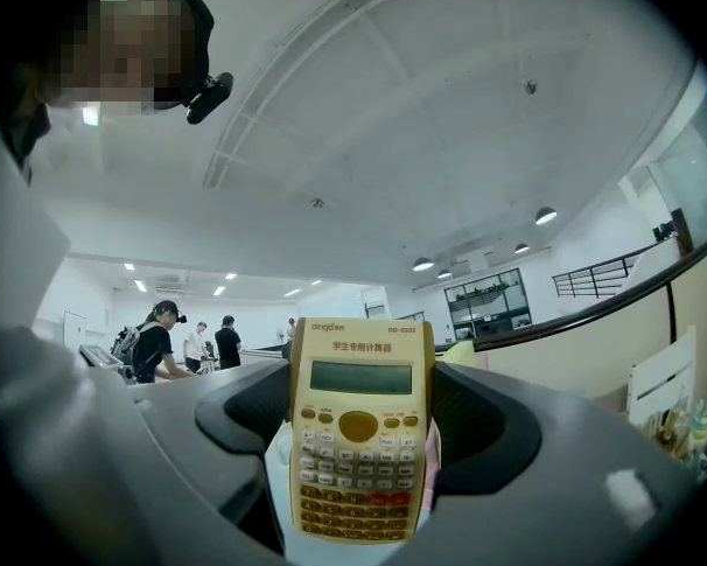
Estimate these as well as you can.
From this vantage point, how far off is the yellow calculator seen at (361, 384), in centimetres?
10.0 centimetres.

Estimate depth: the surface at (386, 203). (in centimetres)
357.2 centimetres.

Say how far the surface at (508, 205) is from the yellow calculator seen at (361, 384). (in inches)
229.3 inches.

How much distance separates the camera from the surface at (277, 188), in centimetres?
263.9 centimetres.

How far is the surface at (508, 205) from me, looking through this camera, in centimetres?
356.7 centimetres.

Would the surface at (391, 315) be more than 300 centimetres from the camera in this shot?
Yes.

